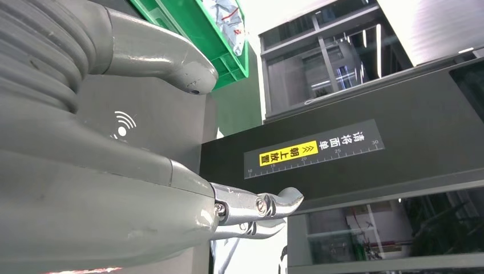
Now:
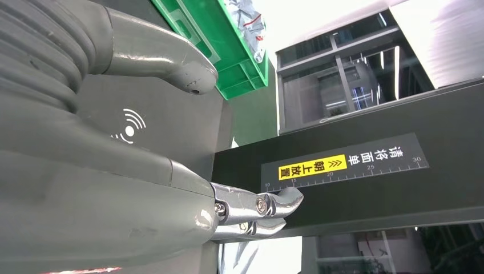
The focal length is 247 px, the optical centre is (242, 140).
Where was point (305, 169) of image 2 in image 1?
[282, 155]
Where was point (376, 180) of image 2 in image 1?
[341, 161]
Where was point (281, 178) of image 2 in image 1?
[261, 164]
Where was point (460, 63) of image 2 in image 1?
[438, 40]
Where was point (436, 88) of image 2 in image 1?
[415, 66]
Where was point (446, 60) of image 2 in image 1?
[424, 37]
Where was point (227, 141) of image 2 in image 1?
[212, 132]
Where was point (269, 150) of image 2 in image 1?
[250, 140]
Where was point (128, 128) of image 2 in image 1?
[120, 128]
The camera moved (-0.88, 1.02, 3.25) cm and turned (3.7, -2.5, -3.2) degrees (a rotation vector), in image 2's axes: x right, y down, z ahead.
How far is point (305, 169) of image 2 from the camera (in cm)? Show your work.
Match in image 1: (282, 155)
Lens distortion: small
With the camera's turn undone = (282, 155) rotated by (-3.7, 2.5, 3.2) degrees = (292, 174)
Shift in x = 292 - 305 = -13 px
Pixels from centre = 292 - 242 = 50 px
Depth = (focal length * move right - pixels from centre * move ahead) / shift = (247 * (-0.88) - 50 * 3.25) / (-13) = (-217.36 - 162.5) / (-13) = -379.86 / (-13) = 29.2 cm
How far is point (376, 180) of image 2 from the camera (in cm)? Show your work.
Match in image 1: (341, 161)
Lens distortion: small
With the camera's turn undone = (341, 161) rotated by (-3.7, 2.5, 3.2) degrees = (353, 184)
Shift in x = 353 - 376 = -23 px
Pixels from centre = 353 - 242 = 111 px
Depth = (focal length * move right - pixels from centre * move ahead) / shift = (247 * (-0.88) - 111 * 3.25) / (-23) = (-217.36 - 360.75) / (-23) = -578.11 / (-23) = 25.1 cm
